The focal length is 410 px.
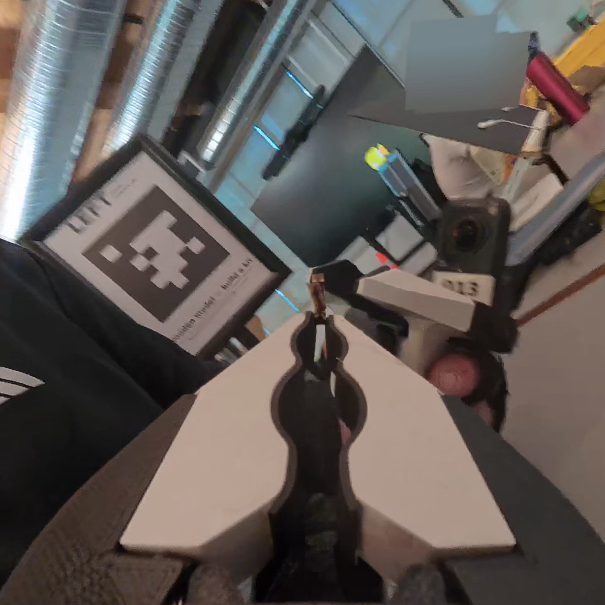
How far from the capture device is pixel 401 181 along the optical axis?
66.84 inches

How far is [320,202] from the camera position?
3.87m

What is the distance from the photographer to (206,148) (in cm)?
486.8

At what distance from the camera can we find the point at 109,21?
2.74m

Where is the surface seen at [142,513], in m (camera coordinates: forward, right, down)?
(0.065, -0.027, 0.036)

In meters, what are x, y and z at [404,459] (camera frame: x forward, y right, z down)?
(0.074, 0.020, 0.031)

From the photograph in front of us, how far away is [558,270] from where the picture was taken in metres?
0.48

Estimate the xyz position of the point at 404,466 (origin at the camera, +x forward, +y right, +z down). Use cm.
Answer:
(7.3, 1.9, 3.1)

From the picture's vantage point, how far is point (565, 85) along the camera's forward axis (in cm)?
113.4

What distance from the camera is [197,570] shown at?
0.187 feet

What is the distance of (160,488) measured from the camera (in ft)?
0.23

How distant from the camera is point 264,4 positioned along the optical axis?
4.30 m
